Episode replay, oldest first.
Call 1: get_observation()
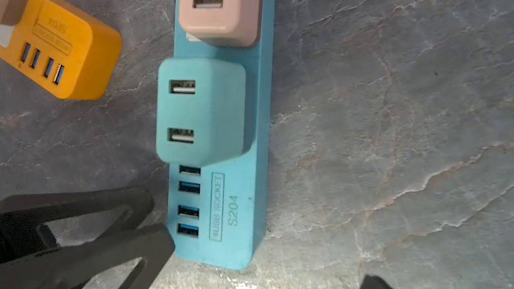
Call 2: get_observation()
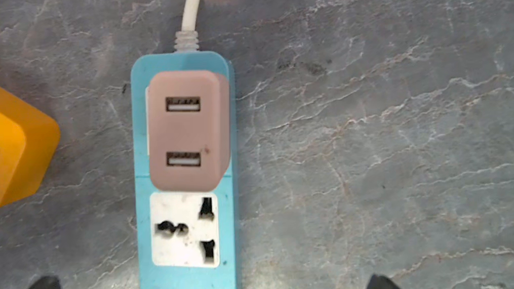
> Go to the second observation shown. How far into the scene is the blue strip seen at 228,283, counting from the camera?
0.163 m.
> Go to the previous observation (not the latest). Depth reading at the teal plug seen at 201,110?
0.134 m.
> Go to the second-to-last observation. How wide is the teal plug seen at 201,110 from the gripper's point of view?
0.039 m.
